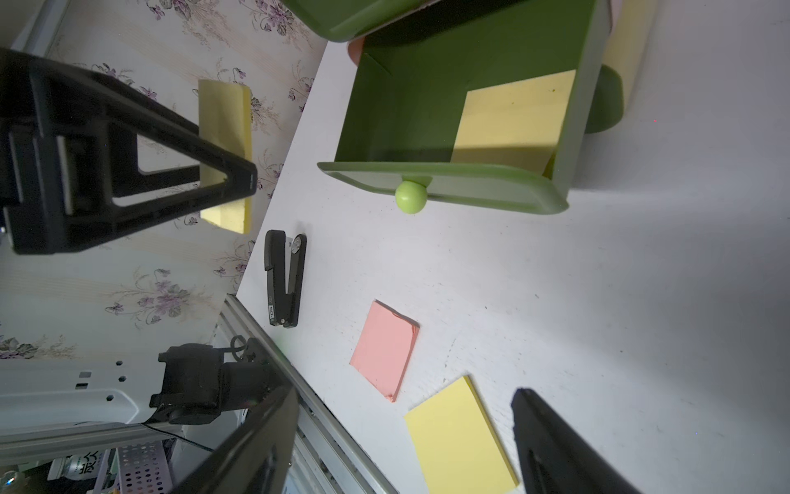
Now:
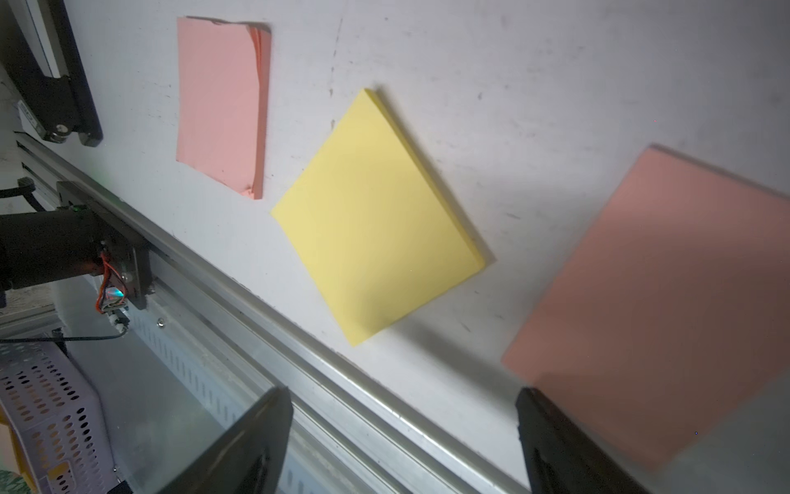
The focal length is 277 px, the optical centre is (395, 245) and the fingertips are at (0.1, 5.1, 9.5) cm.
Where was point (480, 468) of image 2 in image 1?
out of view
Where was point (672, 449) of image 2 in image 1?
out of view
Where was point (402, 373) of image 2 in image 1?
out of view
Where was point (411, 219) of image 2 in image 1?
[481, 448]
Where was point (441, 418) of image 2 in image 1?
out of view
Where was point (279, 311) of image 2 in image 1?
[387, 478]
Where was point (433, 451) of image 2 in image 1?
out of view
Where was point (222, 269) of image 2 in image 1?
[353, 435]
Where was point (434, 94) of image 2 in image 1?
[494, 388]
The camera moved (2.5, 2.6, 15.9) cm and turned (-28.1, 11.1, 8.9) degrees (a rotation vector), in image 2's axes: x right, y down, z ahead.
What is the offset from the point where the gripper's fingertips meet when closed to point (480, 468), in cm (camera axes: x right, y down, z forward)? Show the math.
In image 1: out of view, so can't triangulate
Depth by eye: about 12.0 cm
Right of the camera: about 3.7 cm
Down from the camera: about 9.0 cm
Offset = (right, down, depth) - fingertips = (3.7, 9.0, 12.0) - (0.1, 5.1, 9.5) = (3.6, 3.9, 2.5) cm
Would the fingertips close on that exact spot? no
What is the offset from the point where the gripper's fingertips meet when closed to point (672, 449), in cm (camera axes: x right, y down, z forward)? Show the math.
In image 1: out of view, so can't triangulate
Depth by eye: about 8.4 cm
Right of the camera: about 8.4 cm
Down from the camera: about 5.8 cm
Offset = (right, down, depth) - fingertips = (8.4, 5.8, 8.4) - (0.1, 5.1, 9.5) = (8.3, 0.7, -1.1) cm
Would the fingertips close on that exact spot? no
